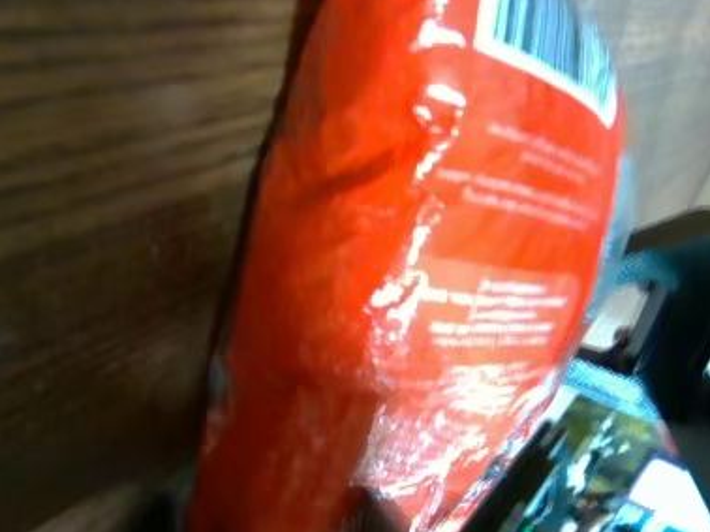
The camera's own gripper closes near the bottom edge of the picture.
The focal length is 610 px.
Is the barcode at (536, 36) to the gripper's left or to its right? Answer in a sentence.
Aligning the TCP with the barcode at (536, 36) requires a shift to the right.
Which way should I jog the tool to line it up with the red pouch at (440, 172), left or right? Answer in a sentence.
For alignment with the red pouch at (440, 172), the direction of travel is right.
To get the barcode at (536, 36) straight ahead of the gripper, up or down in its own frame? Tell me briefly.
It's up in the gripper's frame.
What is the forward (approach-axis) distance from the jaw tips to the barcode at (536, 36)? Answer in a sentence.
The forward offset of the barcode at (536, 36) from the gripper's fingertips along the gripper's axis is 16 millimetres.
